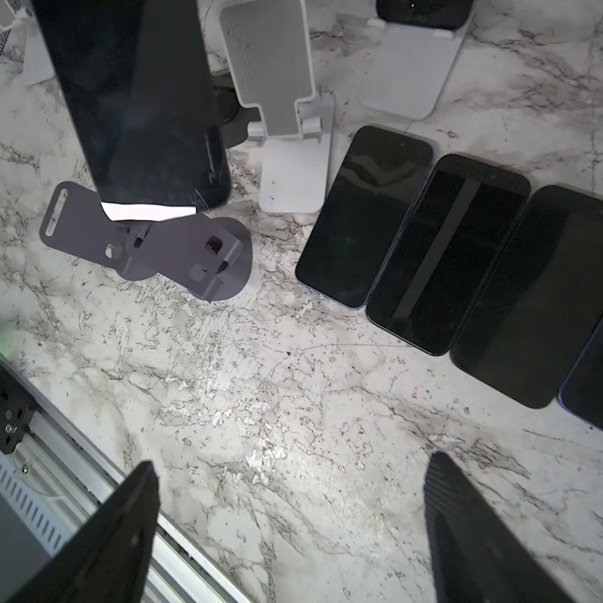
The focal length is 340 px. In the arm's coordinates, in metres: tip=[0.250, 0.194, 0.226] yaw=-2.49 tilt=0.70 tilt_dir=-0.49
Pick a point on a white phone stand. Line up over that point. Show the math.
White phone stand: at (282, 104)
Where the gripper would land: (348, 390)
Offset right in the picture ~ -0.035 m
Offset up in the picture ~ 0.216 m
Picture right, in the arm's axes = (cos(yaw), sin(yaw)) = (cos(-2.49), sin(-2.49)) = (-0.795, -0.606)
Picture up, in the arm's axes = (-sin(yaw), cos(yaw)) = (0.606, -0.795)
Move = offset right * picture right + offset up * picture up = -0.035 * (-0.795, -0.606) + 0.216 * (0.606, -0.795) = (0.159, -0.151) m
Goal = tip + move = (0.250, 0.194) + (0.159, -0.151) = (0.409, 0.043) m
Length of the move = sqrt(0.159**2 + (-0.151)**2) = 0.219 m
Lined up to begin with (within 0.02 m)? 0.219 >= 0.02, so no
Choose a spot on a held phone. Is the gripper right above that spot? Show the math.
Held phone: at (141, 104)
Where the gripper would land: (348, 390)
Offset right in the picture ~ -0.074 m
Offset up in the picture ~ 0.146 m
Picture right, in the arm's axes = (cos(yaw), sin(yaw)) = (cos(-2.49), sin(-2.49)) = (-0.795, -0.606)
Picture up, in the arm's axes = (-sin(yaw), cos(yaw)) = (0.606, -0.795)
Move = offset right * picture right + offset up * picture up = -0.074 * (-0.795, -0.606) + 0.146 * (0.606, -0.795) = (0.147, -0.071) m
Goal = tip + move = (0.250, 0.194) + (0.147, -0.071) = (0.397, 0.123) m
Length of the move = sqrt(0.147**2 + (-0.071)**2) = 0.163 m
Lined up (within 0.02 m)? 0.163 >= 0.02, so no
